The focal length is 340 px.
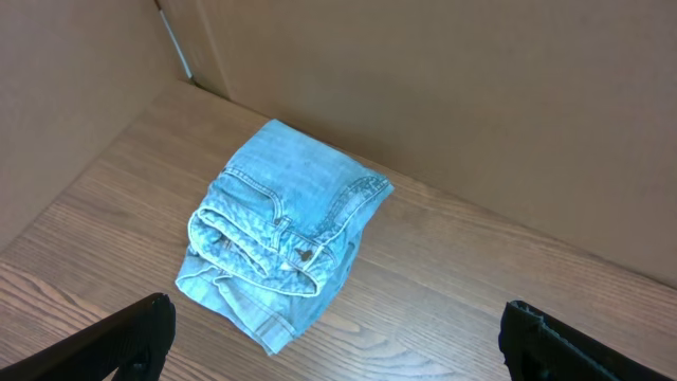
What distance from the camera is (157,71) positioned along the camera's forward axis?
577mm

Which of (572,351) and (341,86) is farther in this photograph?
(341,86)

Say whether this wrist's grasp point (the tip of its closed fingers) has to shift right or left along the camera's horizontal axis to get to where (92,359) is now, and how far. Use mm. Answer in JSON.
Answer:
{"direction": "left", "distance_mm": 46}

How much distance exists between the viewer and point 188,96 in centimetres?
61.7

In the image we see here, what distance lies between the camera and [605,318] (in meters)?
0.499

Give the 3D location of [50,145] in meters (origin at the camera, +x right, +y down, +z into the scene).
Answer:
(-0.392, -0.062, 0.461)

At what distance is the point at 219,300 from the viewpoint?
432 millimetres

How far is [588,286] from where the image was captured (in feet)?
1.707

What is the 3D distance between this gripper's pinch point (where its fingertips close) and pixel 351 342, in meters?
0.387

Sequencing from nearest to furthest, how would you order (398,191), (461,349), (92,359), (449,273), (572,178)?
1. (92,359)
2. (572,178)
3. (461,349)
4. (449,273)
5. (398,191)

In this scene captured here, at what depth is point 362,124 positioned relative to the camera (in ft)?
1.679

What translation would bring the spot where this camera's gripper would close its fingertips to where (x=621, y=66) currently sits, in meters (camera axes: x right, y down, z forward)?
(0.242, -0.141, 0.196)

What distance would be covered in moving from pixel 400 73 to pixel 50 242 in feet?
1.692

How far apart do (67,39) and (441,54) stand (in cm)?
45.4

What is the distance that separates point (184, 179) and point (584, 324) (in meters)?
0.633

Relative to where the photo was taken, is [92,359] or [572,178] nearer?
[92,359]

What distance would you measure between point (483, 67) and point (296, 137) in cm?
28.8

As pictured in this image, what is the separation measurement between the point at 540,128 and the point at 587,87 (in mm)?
69

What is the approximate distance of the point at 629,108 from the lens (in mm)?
320

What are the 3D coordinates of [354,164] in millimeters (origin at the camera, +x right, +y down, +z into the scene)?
(23, -40, 518)

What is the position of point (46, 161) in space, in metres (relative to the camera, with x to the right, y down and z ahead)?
(-0.400, -0.041, 0.463)

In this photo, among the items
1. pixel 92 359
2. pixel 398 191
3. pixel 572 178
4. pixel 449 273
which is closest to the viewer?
pixel 92 359

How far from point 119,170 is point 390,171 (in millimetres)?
432

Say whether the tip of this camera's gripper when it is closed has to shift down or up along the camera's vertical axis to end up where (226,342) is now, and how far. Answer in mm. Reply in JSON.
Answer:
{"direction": "down", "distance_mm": 156}

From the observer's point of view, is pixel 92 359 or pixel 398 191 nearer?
pixel 92 359

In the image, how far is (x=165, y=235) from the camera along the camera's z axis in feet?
1.602

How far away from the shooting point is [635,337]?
490 millimetres
